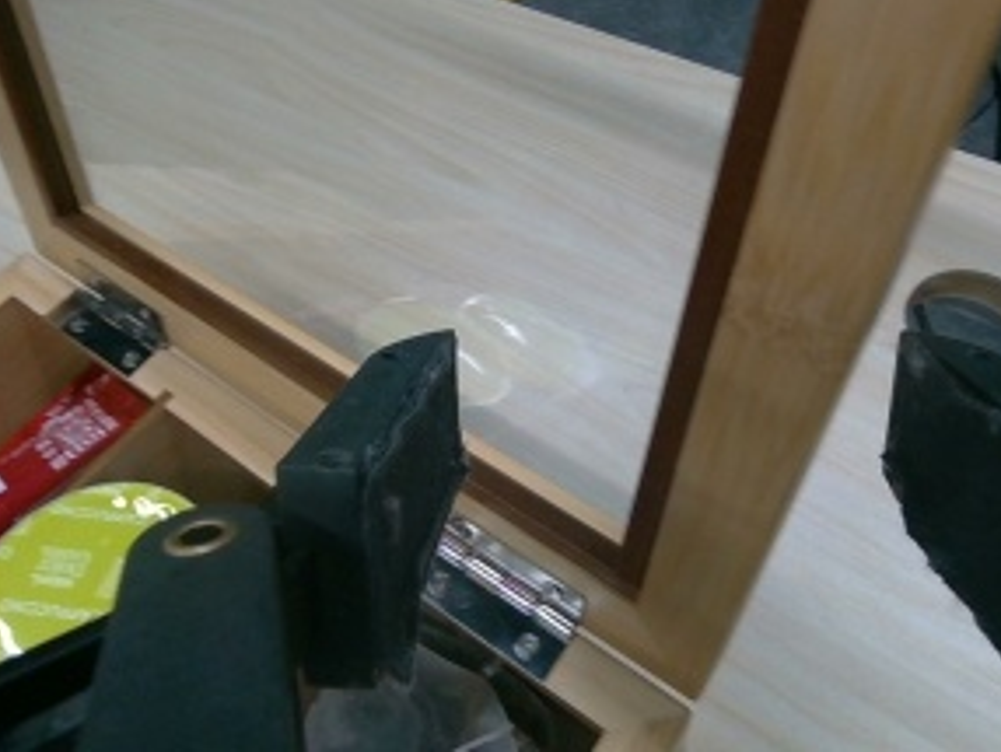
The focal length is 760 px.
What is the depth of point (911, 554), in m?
0.23
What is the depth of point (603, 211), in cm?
32.0
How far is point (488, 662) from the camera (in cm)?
16.2
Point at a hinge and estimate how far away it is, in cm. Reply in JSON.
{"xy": [498, 596], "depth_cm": 16.3}
